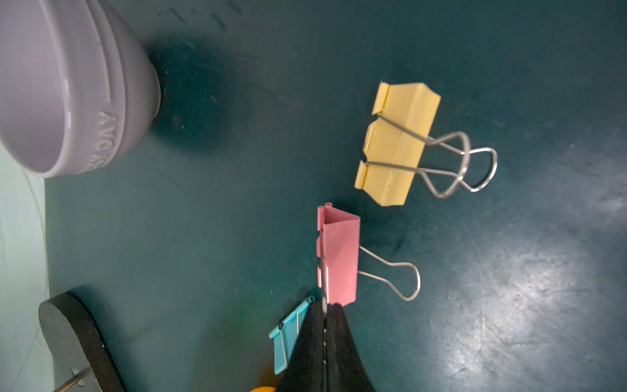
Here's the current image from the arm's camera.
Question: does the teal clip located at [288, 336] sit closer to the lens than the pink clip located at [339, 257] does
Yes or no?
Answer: No

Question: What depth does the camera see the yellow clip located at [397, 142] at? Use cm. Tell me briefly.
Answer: 10.0 cm, roughly.

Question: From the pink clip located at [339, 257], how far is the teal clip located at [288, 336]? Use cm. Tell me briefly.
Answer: ~7.8 cm

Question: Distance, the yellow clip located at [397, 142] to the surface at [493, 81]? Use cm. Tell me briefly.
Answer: Just about 4.9 cm.

